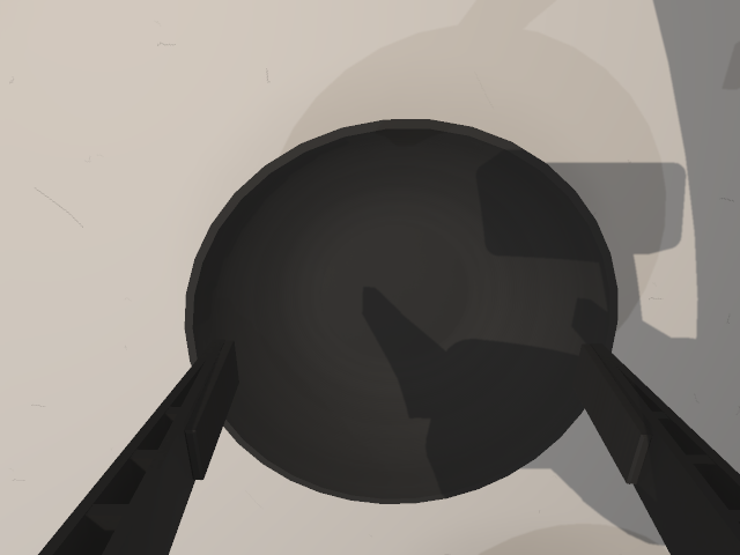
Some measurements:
Q1. Give an estimate of the distance between the spot at x=279, y=368 and the bowl at x=402, y=309. I need it in cm. Digits only.
A1. 6

Q2. Give an estimate of the distance between the spot at x=481, y=363 and the spot at x=367, y=422. I need it in cm. Digits only.
A2. 6

Q3. Give an estimate of the distance between the spot at x=72, y=494 and the spot at x=326, y=239. I need it in cm. Digits only.
A3. 20

Q4. Give an estimate of the distance between the spot at x=63, y=110 and the spot at x=47, y=175. I need it in cm. Digits only.
A4. 3

Q5. At what distance from the camera does the bowl at x=402, y=309 appear, in cm? Digits only.
A5. 24

Q6. What's the depth of the spot at x=72, y=494 in this frame, in cm? Digits only.
A6. 28

